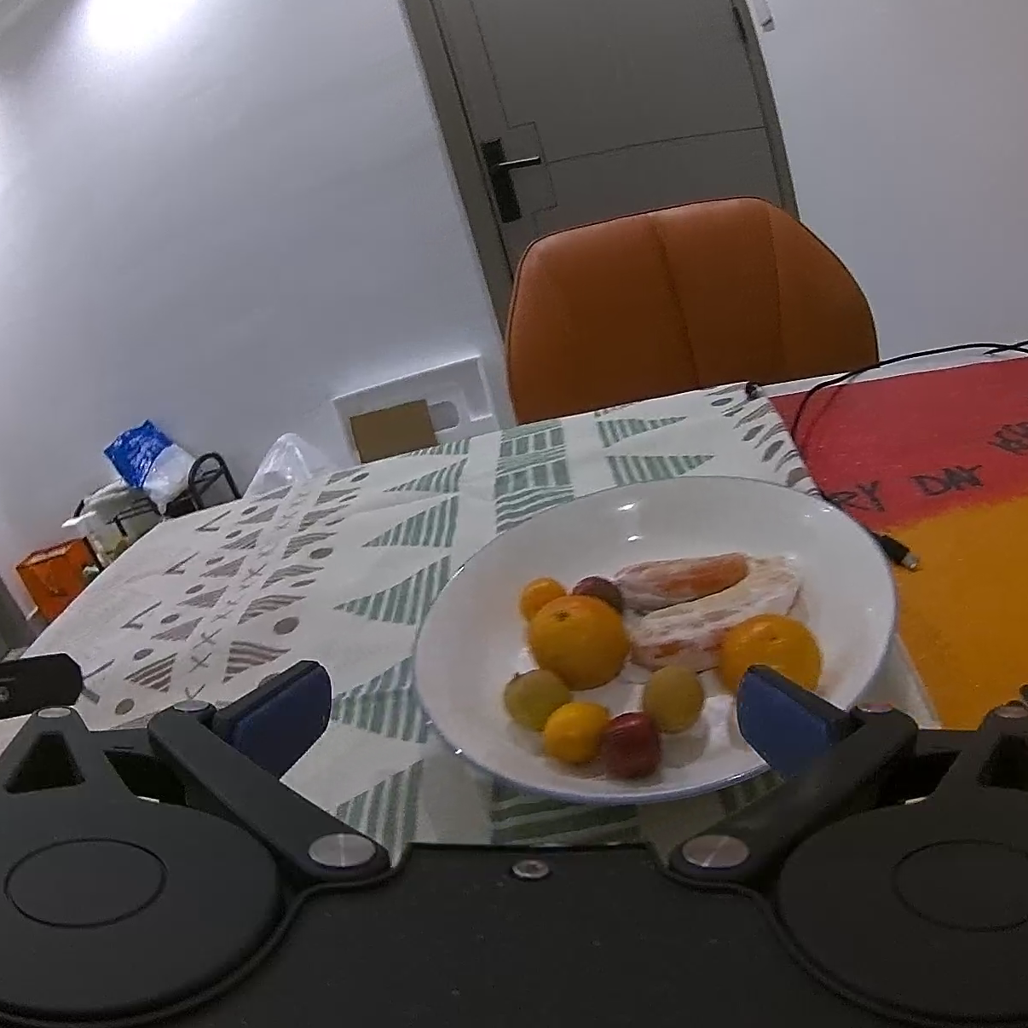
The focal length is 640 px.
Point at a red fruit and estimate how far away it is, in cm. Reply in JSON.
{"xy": [628, 750], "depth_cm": 21.0}
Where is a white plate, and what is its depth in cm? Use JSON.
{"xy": [471, 646], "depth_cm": 28.6}
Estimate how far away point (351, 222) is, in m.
1.572
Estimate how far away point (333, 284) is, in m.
1.653
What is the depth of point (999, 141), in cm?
59.2
